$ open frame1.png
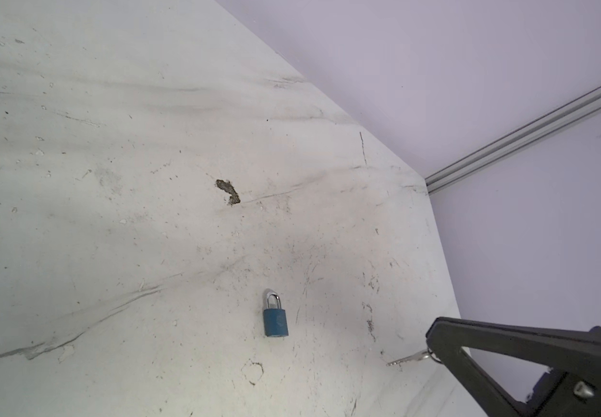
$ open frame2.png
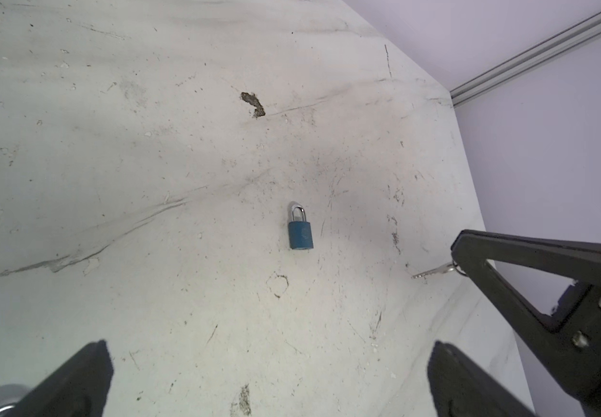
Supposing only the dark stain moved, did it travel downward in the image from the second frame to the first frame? yes
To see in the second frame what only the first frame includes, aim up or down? up
